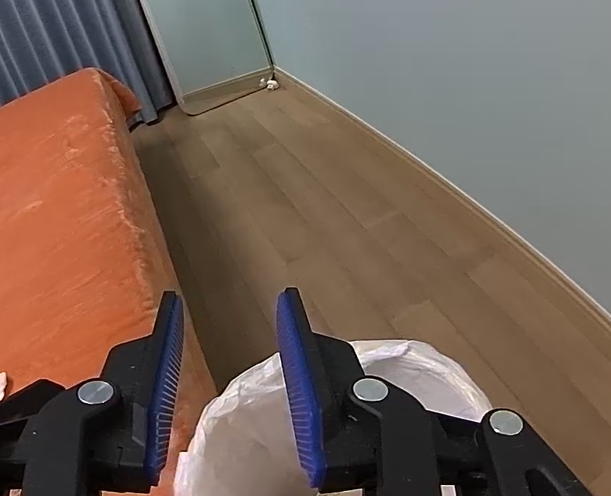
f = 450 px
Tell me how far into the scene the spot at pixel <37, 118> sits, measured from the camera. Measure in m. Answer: 1.084m
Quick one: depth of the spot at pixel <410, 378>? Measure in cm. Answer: 40.0cm
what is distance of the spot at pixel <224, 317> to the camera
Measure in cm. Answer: 111.8cm
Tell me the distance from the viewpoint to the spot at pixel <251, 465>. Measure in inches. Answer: 16.4in
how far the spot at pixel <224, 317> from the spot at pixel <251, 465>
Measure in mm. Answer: 718mm
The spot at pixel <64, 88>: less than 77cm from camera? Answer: no
